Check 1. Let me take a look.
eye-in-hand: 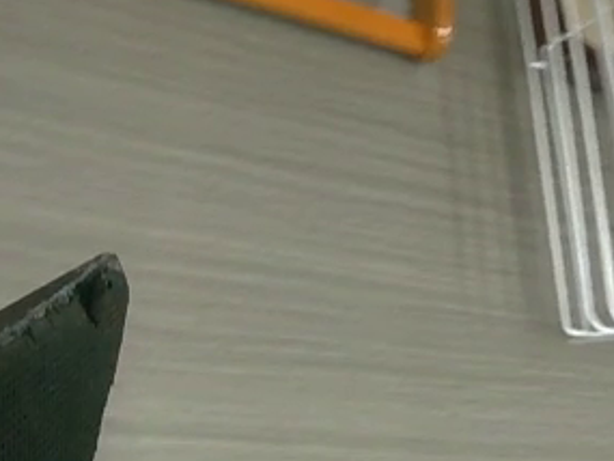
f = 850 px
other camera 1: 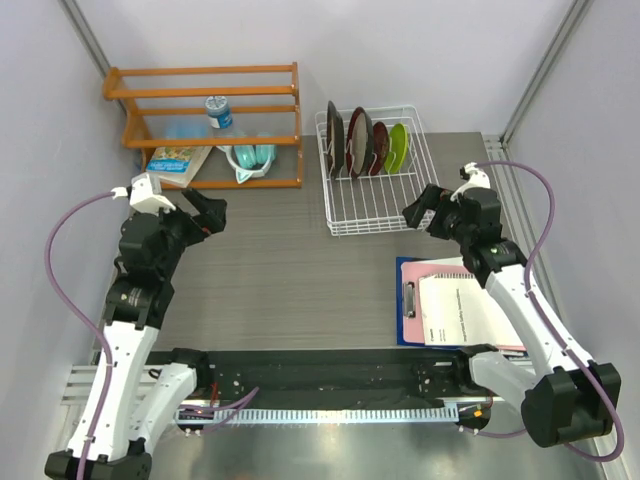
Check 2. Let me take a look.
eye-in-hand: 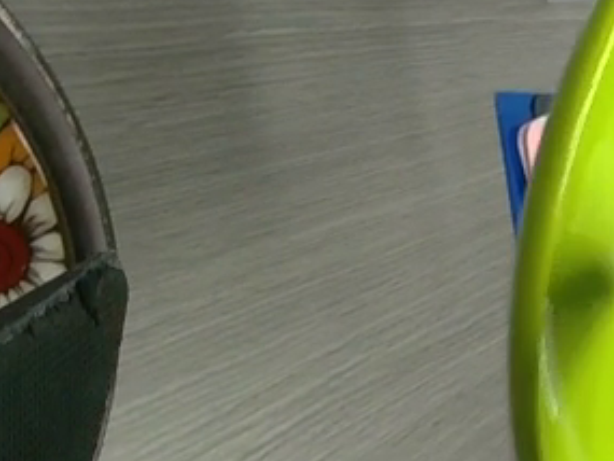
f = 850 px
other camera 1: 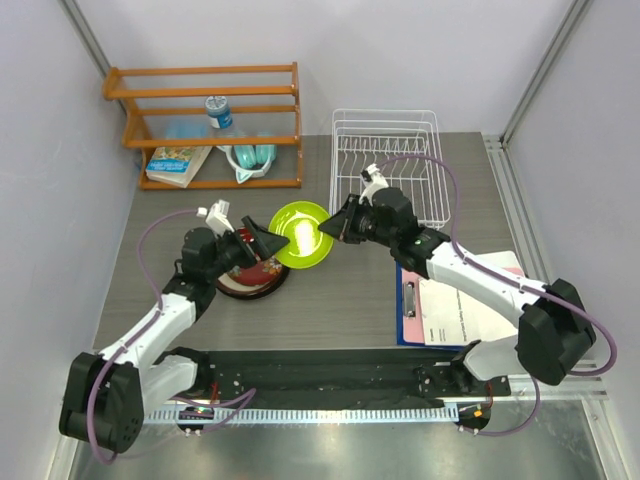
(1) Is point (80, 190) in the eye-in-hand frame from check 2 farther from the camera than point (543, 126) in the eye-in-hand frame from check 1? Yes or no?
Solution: no
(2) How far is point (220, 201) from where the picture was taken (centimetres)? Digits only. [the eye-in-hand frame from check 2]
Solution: 31.6
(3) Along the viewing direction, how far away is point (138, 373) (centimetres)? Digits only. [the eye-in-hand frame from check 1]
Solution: 42.4
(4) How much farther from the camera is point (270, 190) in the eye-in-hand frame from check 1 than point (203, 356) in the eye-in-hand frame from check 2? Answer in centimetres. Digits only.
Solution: 18.1
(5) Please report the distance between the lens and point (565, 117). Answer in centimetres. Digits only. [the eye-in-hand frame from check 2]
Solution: 10.6
